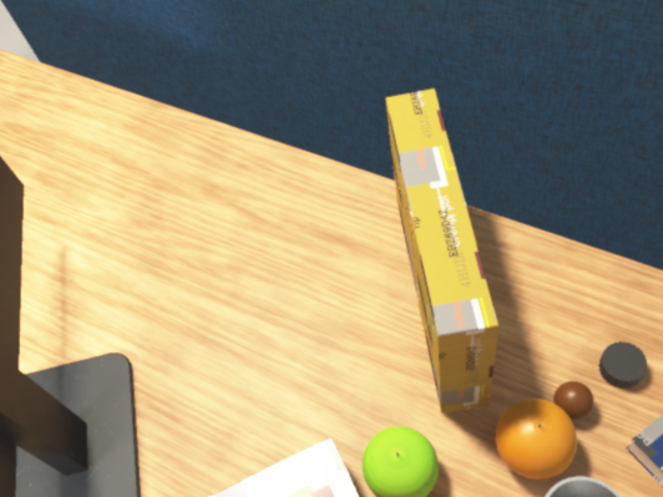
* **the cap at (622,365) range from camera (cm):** 78.2
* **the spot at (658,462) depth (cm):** 71.7
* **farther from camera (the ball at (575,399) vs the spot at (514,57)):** spot at (514,57)
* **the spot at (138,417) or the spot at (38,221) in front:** spot at (138,417)
